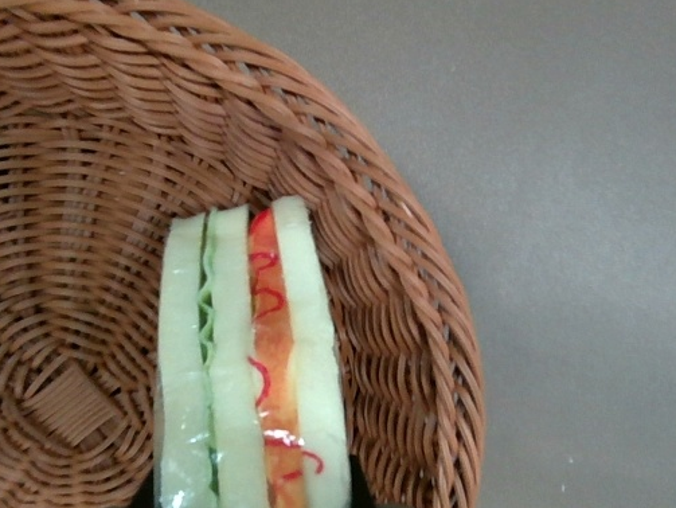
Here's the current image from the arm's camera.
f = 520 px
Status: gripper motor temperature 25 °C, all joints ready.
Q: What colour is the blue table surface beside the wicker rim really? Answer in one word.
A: Grey
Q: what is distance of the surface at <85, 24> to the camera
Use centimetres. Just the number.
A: 15
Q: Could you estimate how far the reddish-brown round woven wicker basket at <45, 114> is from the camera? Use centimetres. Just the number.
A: 18
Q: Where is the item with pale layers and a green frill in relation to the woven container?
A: It is in or just above the woven container, near its right side.
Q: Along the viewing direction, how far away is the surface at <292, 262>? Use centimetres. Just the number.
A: 16
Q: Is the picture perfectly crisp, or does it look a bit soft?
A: It looks a bit soft and grainy rather than perfectly crisp.
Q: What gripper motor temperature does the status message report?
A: The status message reports a gripper motor temperature of 25 °C.
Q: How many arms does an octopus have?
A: Eight arms
